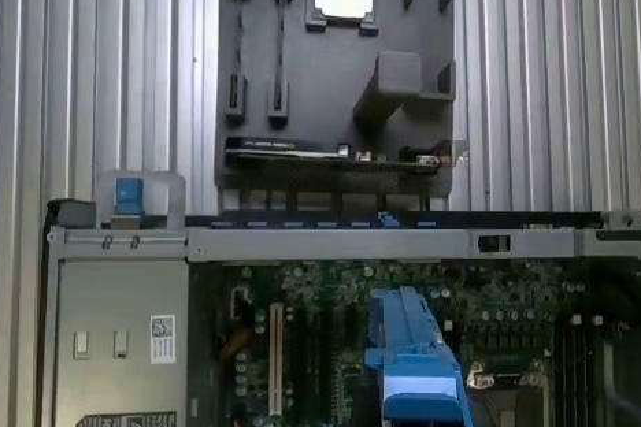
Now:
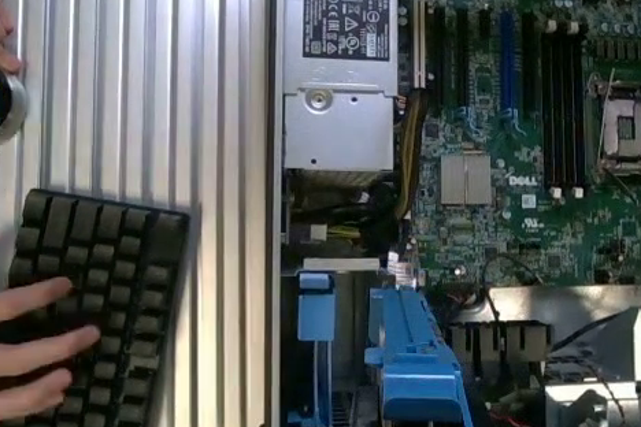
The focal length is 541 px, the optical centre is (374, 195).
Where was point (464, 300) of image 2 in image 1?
out of view
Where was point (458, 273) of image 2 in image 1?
out of view
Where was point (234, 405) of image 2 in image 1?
out of view
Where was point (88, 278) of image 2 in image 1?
out of view
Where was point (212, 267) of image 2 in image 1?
out of view
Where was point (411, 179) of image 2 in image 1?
out of view
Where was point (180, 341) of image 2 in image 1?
out of view
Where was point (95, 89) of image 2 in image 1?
out of view
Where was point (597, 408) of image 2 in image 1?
out of view
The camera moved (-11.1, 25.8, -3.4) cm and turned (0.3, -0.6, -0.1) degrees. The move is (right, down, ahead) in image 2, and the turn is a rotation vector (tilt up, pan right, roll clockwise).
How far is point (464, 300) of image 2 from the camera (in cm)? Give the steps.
Same point in image 1: out of view, so can't triangulate
Depth by eye ≈ 46.4 cm
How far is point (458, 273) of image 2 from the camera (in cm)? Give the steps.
Same point in image 1: out of view, so can't triangulate
Depth by eye ≈ 46.3 cm
